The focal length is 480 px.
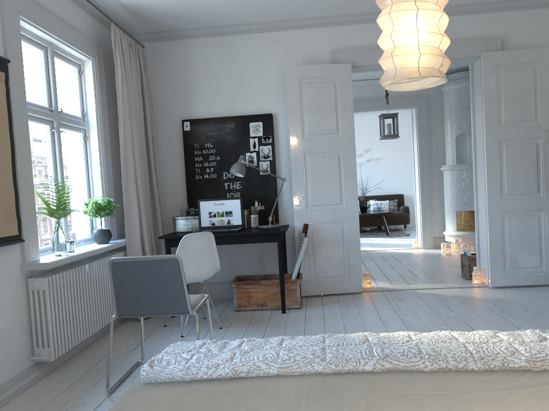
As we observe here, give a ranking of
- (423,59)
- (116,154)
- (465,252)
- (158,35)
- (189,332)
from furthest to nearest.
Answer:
1. (465,252)
2. (158,35)
3. (116,154)
4. (189,332)
5. (423,59)

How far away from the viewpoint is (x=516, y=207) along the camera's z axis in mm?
4716

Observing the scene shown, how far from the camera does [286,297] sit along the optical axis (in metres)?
4.43

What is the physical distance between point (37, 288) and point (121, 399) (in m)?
1.91

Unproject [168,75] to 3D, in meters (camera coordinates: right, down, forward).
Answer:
(-1.12, -1.46, 5.00)

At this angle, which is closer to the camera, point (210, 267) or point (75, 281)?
point (75, 281)

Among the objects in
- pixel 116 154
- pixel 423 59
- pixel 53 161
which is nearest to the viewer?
pixel 423 59

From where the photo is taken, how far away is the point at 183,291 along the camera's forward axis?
270 centimetres

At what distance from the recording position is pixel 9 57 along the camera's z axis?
2.97m

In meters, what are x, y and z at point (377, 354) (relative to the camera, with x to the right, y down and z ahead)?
(0.31, 0.43, 1.44)

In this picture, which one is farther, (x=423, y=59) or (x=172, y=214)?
(x=172, y=214)

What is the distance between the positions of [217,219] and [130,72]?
1.58 meters

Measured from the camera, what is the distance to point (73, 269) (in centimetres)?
337

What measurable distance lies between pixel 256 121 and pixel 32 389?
3.13 metres

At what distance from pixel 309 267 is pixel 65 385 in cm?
258

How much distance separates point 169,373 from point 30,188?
218cm

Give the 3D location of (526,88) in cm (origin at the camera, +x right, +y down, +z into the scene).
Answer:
(246, -123, 464)

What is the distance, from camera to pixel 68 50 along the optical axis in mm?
3826

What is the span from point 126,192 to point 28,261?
1.30 meters

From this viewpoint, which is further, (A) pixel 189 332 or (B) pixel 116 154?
(B) pixel 116 154

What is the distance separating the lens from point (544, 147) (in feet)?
15.3

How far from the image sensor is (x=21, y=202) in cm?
300

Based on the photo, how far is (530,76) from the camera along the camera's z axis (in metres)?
4.64
